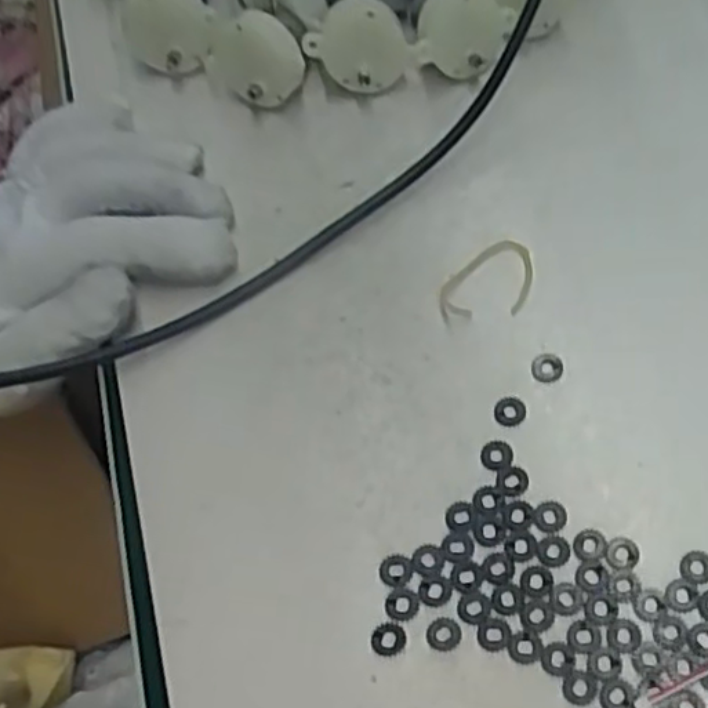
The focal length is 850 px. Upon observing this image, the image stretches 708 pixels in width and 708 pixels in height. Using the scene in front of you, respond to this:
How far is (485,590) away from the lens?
256 mm

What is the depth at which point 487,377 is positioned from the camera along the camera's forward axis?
0.291 meters

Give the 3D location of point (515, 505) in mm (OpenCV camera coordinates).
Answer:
(53, 49, 266)

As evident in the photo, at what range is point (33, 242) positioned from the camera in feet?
1.094

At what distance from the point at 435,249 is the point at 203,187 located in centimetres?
8.9

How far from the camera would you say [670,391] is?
0.895 ft

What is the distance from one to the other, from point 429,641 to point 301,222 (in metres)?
0.165

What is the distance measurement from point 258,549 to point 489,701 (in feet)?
0.296

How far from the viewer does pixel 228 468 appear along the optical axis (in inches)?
11.69

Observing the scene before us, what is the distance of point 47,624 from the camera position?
16.76 inches

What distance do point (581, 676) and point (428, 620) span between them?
0.050 m

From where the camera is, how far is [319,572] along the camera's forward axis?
0.881 ft

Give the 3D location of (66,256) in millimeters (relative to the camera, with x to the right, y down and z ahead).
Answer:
(-95, -31, 328)

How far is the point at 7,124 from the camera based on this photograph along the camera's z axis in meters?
0.636

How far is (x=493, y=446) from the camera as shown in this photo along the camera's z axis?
0.277m

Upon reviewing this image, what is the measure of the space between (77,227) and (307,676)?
0.581ft

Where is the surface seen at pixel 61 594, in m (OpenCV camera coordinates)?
(-0.134, 0.116, 0.425)

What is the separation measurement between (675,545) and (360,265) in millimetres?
151
